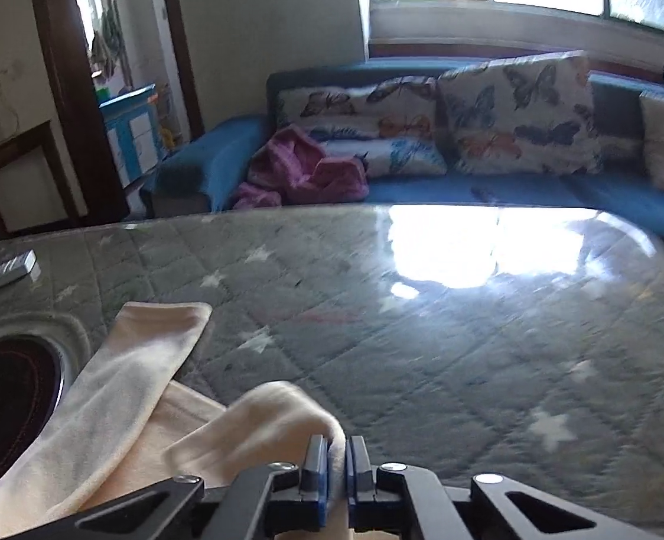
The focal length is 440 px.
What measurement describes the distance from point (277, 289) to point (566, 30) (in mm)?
2457

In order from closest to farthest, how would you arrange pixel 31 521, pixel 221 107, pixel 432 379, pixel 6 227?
pixel 31 521, pixel 432 379, pixel 221 107, pixel 6 227

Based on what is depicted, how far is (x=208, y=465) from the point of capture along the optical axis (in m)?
0.171

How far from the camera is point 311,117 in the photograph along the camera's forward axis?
1.604 meters

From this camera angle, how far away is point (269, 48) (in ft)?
5.631

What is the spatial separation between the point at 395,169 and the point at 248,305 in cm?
120.6

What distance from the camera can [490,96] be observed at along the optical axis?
4.817 feet

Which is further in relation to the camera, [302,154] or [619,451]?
[302,154]

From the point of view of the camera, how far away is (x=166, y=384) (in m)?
0.250

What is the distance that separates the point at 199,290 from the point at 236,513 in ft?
1.002

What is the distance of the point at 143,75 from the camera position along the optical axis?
3649 mm

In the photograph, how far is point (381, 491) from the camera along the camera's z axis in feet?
0.296

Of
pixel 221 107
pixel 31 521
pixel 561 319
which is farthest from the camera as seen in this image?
pixel 221 107

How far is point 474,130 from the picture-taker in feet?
4.961

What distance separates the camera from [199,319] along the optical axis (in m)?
0.308

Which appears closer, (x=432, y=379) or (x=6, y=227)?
(x=432, y=379)

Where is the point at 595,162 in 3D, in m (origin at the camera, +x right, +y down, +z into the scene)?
(0.998, -0.449, 1.435)

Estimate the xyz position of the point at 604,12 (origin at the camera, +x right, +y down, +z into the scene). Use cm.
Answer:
(153.1, -157.0, 184.9)

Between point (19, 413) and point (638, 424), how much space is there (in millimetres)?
417

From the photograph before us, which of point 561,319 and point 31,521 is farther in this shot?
point 561,319

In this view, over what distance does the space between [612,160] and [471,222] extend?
152.2 cm

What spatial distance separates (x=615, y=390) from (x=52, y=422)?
35.9 centimetres

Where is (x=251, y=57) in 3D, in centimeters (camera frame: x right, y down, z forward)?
(-34.3, -94.2, 174.1)
